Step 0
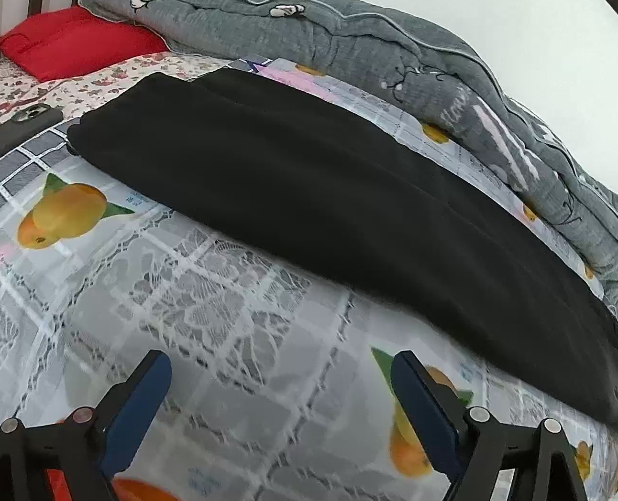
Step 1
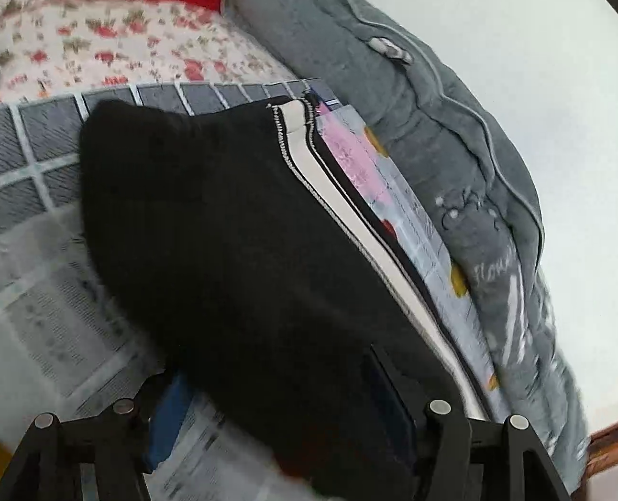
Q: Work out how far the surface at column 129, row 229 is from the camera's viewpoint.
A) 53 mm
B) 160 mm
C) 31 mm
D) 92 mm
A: D)
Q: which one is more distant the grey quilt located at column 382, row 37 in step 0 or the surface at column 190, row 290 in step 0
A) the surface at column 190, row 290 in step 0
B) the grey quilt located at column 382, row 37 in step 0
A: B)
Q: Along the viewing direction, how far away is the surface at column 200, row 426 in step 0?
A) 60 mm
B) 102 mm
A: B)
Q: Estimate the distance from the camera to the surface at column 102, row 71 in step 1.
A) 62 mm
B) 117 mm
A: B)
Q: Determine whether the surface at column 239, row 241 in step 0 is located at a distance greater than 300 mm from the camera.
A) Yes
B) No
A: B)
